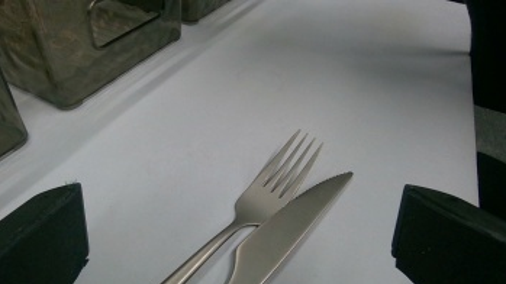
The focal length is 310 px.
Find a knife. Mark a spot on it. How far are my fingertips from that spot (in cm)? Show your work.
Where the fingertips would meet: at (240, 192), depth: about 11.2 cm
Knife: at (264, 249), depth: about 15.7 cm
Forward = object depth - fingertip depth = 15.7 - 11.2 = 4.5 cm
Right of the fingertips: about 1.6 cm
Down from the fingertips: about 3.2 cm
Distance = sqrt(forward^2 + right^2 + down^2) = sqrt(4.5^2 + 1.6^2 + 3.2^2) = 5.7 cm
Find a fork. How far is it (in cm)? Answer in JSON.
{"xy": [271, 190], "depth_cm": 18.5}
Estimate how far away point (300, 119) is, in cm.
23.6
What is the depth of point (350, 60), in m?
0.308
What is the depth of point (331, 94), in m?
0.262
